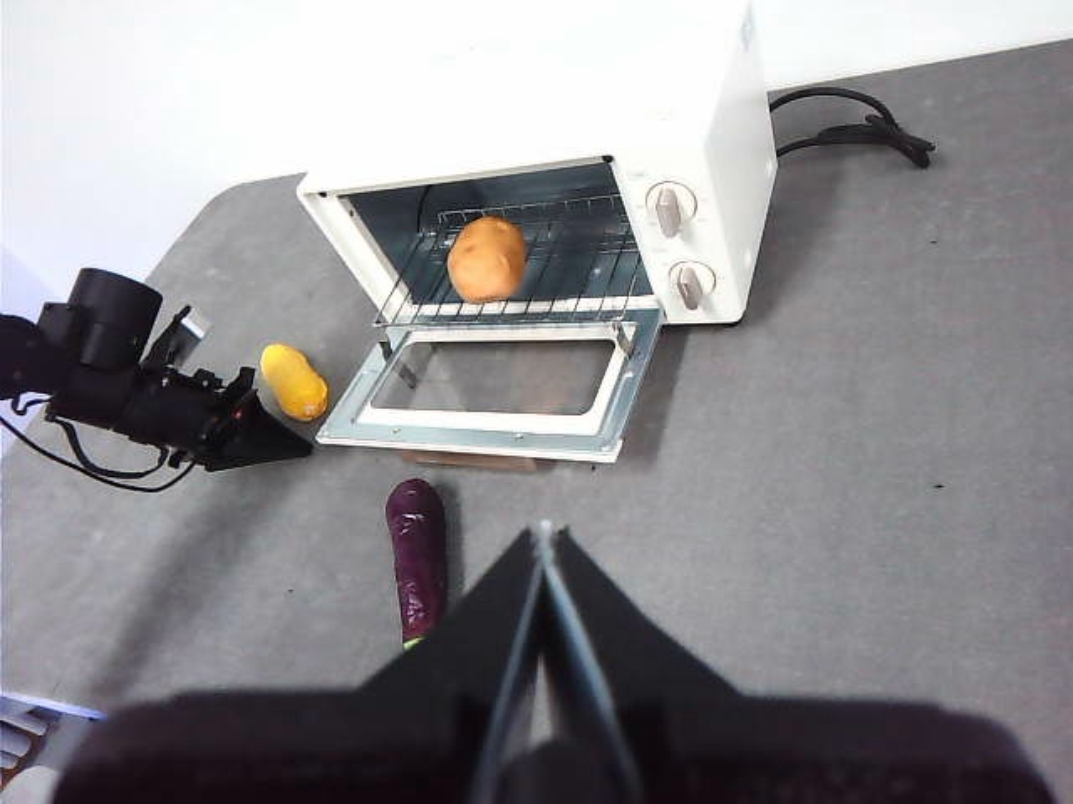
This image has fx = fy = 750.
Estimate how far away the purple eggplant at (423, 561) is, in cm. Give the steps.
Physical size ≈ 4.3 cm
Edges: (395, 565), (448, 558)
Size in the image = √((448 − 395)² + (565 − 558)²) = 53 px
Distance = focal length × physical size / size in the image = 750 × 4.3 / 53 = 60.8 cm
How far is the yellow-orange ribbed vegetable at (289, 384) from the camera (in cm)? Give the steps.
Physical size ≈ 5.0 cm
Edges: (273, 397), (312, 366)
Size in the image = √((312 − 273)² + (397 − 366)²) = 50 px
Distance = focal length × physical size / size in the image = 750 × 5.0 / 50 = 75.0 cm
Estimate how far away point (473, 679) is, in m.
0.081
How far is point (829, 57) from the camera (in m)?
0.823
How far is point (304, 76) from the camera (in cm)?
97.3
